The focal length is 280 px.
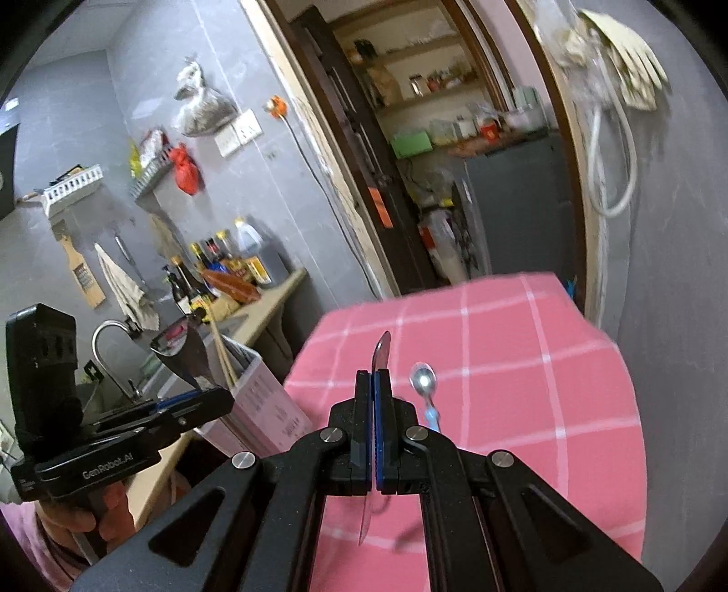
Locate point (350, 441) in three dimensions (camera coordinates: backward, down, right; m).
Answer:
(-0.075, 0.039, -0.004)

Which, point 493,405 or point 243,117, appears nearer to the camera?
point 493,405

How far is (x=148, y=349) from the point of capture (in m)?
0.798

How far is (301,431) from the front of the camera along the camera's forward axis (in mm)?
336

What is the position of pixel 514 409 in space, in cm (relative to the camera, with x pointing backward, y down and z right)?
(-24.9, 10.7, 15.5)

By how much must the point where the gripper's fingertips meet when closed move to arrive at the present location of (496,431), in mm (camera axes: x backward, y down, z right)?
(-111, 89, 130)

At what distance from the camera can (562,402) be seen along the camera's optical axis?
0.220 metres

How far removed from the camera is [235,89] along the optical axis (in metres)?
0.584

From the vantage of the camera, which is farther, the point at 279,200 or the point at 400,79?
the point at 400,79

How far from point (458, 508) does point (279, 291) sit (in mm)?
842

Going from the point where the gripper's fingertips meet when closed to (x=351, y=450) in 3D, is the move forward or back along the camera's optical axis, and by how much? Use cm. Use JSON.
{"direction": "back", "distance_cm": 5.9}

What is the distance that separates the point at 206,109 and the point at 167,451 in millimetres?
867

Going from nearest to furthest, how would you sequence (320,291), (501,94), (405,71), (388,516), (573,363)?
(388,516) → (573,363) → (320,291) → (501,94) → (405,71)

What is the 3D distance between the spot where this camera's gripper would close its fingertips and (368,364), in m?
0.285

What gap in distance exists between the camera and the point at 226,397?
0.159 m

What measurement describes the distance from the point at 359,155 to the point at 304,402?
1.392 meters

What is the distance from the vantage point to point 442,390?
0.321 metres

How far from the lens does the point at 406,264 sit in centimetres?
166.6

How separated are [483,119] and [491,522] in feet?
6.439

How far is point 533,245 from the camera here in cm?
101.5

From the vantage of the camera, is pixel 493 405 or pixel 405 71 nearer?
pixel 493 405

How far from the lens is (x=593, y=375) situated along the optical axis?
22.0 centimetres

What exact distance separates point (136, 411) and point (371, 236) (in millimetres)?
766

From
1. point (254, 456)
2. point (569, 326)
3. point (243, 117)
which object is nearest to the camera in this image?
point (254, 456)

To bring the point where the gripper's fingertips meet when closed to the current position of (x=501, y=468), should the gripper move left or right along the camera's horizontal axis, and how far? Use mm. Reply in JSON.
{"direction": "right", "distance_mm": 34}

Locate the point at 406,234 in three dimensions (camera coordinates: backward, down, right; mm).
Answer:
(-1567, -413, 236)

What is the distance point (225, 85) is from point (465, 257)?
1.630 metres
